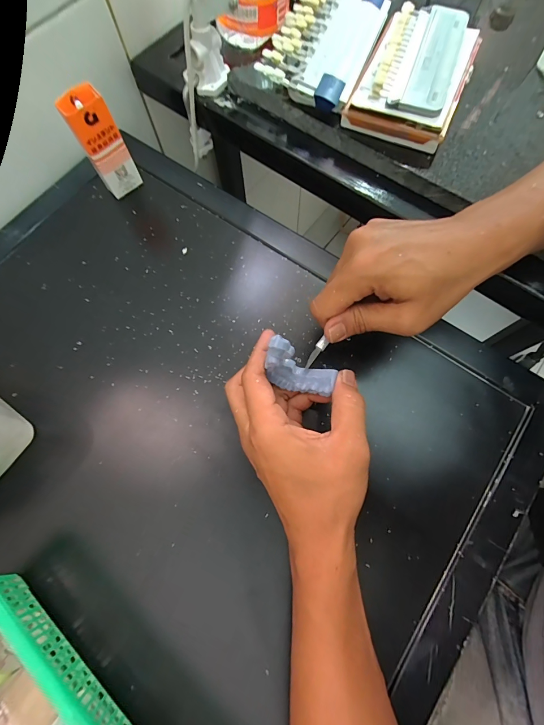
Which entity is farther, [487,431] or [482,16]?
[482,16]

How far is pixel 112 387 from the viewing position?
311 mm

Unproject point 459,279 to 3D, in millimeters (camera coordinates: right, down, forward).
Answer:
(131, -58, 223)

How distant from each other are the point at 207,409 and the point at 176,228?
0.213 metres

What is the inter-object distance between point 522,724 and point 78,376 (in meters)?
0.545

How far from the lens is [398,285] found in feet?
0.736

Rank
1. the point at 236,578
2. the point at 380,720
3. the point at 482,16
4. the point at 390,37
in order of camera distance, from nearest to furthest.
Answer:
the point at 380,720
the point at 236,578
the point at 390,37
the point at 482,16

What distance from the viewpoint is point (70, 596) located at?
0.271m

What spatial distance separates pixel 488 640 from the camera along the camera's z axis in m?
0.354

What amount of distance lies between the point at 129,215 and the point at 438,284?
34.2 centimetres

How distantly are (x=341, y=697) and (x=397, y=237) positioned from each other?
295mm

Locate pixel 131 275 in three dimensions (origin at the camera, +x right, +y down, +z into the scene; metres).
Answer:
(-0.153, -0.095, 0.347)

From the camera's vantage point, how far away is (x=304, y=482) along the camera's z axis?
0.214 meters

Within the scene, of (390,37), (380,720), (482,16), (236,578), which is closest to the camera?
(380,720)

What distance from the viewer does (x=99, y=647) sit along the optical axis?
25.8 centimetres

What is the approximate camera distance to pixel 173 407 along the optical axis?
0.303 m

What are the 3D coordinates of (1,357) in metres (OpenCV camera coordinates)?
(-0.272, -0.005, 0.322)

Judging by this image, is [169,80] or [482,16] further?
[482,16]

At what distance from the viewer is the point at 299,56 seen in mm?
317

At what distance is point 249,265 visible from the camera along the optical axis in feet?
1.139

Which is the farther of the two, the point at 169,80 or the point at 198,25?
the point at 169,80

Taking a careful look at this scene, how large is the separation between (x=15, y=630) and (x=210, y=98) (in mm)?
496

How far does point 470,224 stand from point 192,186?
0.302 metres
